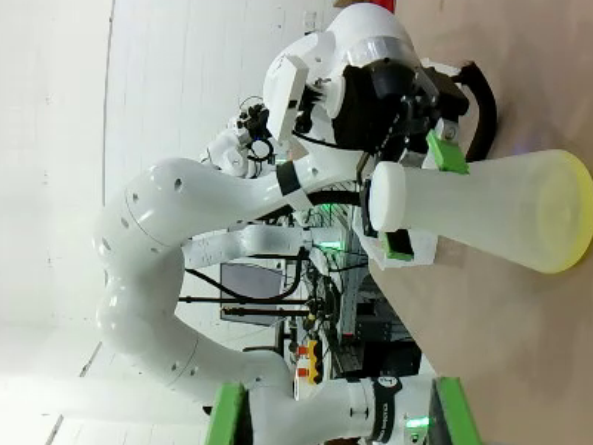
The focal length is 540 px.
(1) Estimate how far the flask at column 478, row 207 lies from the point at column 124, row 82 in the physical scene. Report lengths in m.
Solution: Somewhere around 4.153m.
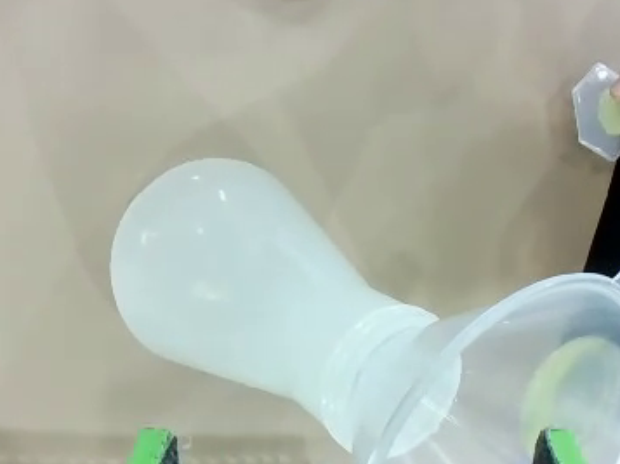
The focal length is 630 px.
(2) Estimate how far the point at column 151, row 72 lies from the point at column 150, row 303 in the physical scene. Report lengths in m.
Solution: Somewhere around 0.108m.
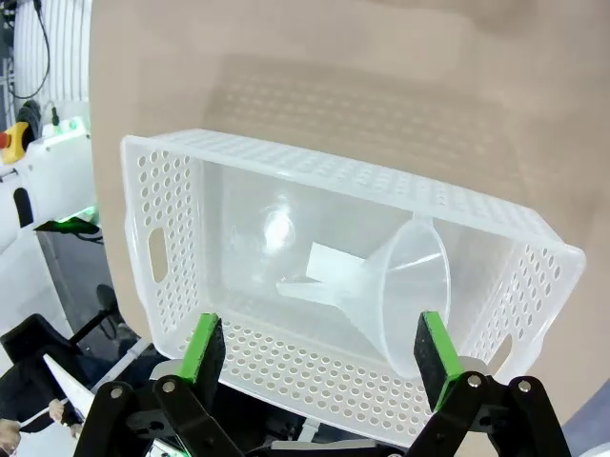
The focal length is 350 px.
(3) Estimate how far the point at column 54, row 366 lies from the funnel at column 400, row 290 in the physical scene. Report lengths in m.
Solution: Somewhere around 1.614m.
